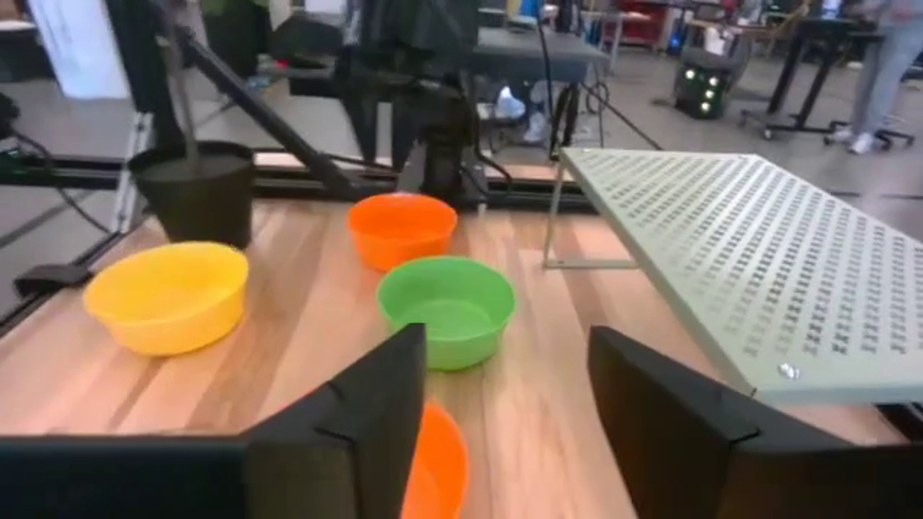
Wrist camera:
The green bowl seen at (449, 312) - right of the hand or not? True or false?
False.

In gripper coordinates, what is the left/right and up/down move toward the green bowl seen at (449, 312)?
It's 26 millimetres to the left and 143 millimetres down in the gripper's frame.

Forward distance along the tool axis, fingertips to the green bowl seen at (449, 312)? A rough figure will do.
Something like 302 millimetres.

